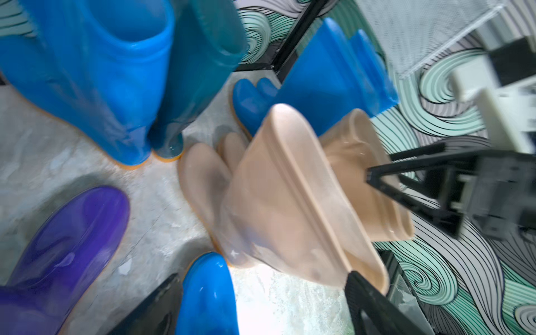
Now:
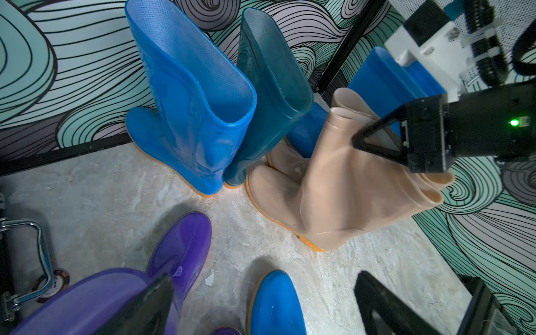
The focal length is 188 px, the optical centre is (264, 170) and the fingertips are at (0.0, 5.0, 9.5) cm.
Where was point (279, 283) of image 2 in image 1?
[213, 265]
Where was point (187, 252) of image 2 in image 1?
[87, 235]
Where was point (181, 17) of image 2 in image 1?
out of view
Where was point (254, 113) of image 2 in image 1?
[172, 43]
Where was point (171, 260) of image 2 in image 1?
[59, 244]
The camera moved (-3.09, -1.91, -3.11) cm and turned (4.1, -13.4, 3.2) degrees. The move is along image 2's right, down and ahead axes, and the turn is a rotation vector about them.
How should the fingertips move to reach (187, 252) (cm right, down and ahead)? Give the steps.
Match in image 1: (87, 235)
Lens distortion: small
Corrected for the turn = (87, 235) rotated by (-4.1, 13.4, -3.2) degrees = (156, 246)
Shift in x = 156 - 187 = -31 px
Pixels from centre = 156 - 264 = -108 px
Depth = (focal length · move right - pixels from centre · move ahead) / shift = (188 · (-3.09) - (-108) · (-3.11)) / (-31) = (-580.92 - 335.88) / (-31) = -916.8 / (-31) = 29.6 cm
Right of the camera ≈ -12.2 cm
Down from the camera ≈ 12.0 cm
Offset = (right, down, depth) - fingertips = (-12.2, 12.0, 29.6) - (0.0, 5.0, 9.5) = (-12.2, 7.0, 20.1) cm
Between the fingers? no
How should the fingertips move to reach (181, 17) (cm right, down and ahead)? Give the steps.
Match in image 1: out of view, so can't triangulate
Depth ≈ 18.5 cm
Right of the camera ≈ -8.2 cm
Down from the camera ≈ -14.2 cm
Offset = (right, down, depth) - fingertips = (-8.2, -14.2, 18.5) - (0.0, 5.0, 9.5) = (-8.2, -19.2, 9.0) cm
Between the fingers? no
